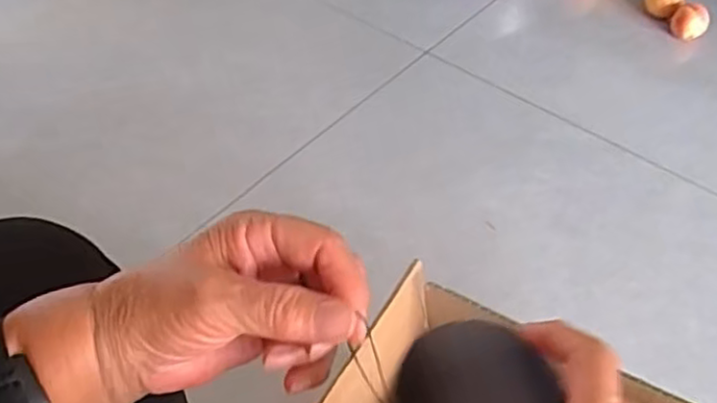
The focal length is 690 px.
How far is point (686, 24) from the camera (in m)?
1.306
